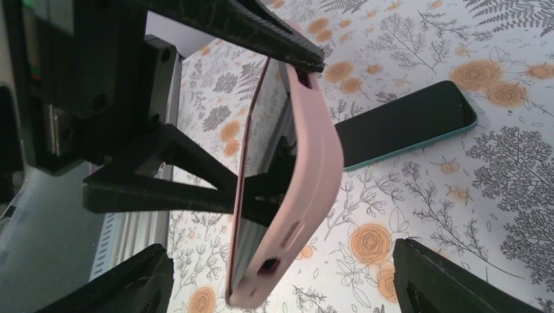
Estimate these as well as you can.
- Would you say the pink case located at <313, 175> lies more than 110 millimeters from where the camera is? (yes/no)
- no
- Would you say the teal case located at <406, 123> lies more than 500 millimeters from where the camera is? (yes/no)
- no
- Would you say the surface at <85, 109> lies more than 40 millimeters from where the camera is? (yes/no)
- yes
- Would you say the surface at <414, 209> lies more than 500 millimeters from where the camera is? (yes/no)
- no
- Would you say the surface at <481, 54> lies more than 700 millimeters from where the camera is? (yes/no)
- no
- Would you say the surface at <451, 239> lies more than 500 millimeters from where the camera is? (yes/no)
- no
